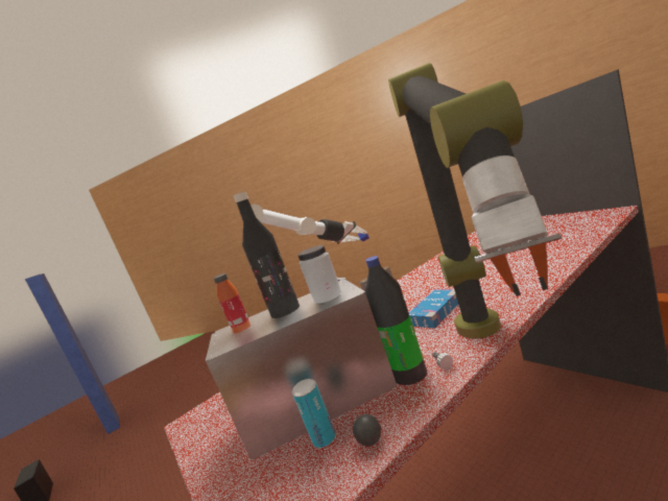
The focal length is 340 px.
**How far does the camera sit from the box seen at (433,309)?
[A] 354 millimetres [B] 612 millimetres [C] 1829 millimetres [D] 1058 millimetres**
[D] 1058 millimetres

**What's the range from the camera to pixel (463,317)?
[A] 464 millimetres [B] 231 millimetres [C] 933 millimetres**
[C] 933 millimetres

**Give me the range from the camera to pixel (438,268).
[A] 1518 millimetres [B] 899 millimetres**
[A] 1518 millimetres

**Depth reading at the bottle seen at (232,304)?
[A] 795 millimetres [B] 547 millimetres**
[A] 795 millimetres

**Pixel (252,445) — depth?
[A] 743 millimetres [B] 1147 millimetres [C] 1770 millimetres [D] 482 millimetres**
[A] 743 millimetres

